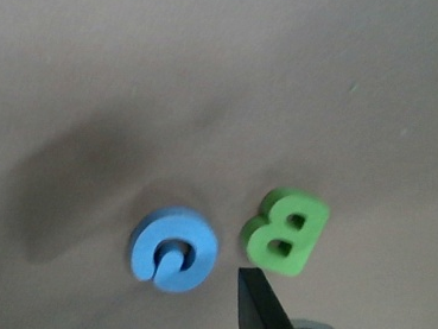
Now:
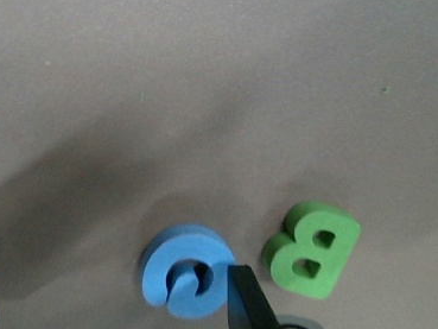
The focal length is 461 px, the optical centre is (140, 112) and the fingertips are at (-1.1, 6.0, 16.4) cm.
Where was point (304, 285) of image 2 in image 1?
[278, 263]
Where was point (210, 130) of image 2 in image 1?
[195, 121]
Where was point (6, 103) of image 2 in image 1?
[11, 95]
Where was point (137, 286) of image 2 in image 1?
[126, 263]
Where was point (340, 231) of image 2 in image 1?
[311, 214]
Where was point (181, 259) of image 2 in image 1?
[167, 238]
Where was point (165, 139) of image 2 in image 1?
[154, 130]
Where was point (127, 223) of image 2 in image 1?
[119, 206]
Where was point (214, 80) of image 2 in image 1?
[198, 77]
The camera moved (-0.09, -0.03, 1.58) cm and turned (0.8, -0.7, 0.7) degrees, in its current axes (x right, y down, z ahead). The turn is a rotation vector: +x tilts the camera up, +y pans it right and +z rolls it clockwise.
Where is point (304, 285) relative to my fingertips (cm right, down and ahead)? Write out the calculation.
Same point in image 1: (278, 263)
Lens distortion: small
Corrected for the turn = (278, 263) rotated by (-0.8, 0.7, -0.7) degrees = (287, 269)
Parallax in x = 287 - 304 = -17 px
Pixels from centre = 287 - 140 = 147 px
Depth = (focal length * move right - pixels from centre * move ahead) / parallax = (461 * (-0.09) - 147 * 1.58) / (-17) = (-41.49 - 232.26) / (-17) = -273.75 / (-17) = 16.1 cm
Right of the camera = (x - centre x) * depth / focal length = (304 - 140) * 16.1 / 461 = 5.7 cm
Down from the camera = (y - centre y) * depth / focal length = (285 - 112) * 16.1 / 461 = 6.0 cm
From the fingertips = (right, down, depth) - fingertips = (5.7, 6.0, 16.1) - (-1.1, 6.0, 16.4) = (6.8, 0.0, -0.3) cm
Between the fingers? no
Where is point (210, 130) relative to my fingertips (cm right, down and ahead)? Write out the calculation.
Same point in image 1: (195, 121)
Lens distortion: small
Corrected for the turn = (195, 121) rotated by (-0.8, 0.7, -0.7) degrees = (201, 127)
Parallax in x = 201 - 210 = -9 px, too small to triangulate
Depth by eye ≈ 15.0 cm
Right of the camera = (x - centre x) * depth / focal length = (210 - 140) * 15.0 / 461 = 2.3 cm
Down from the camera = (y - centre y) * depth / focal length = (130 - 112) * 15.0 / 461 = 0.6 cm
From the fingertips = (right, down, depth) - fingertips = (2.3, 0.6, 15.0) - (-1.1, 6.0, 16.4) = (3.4, -5.4, -1.4) cm
Between the fingers? no
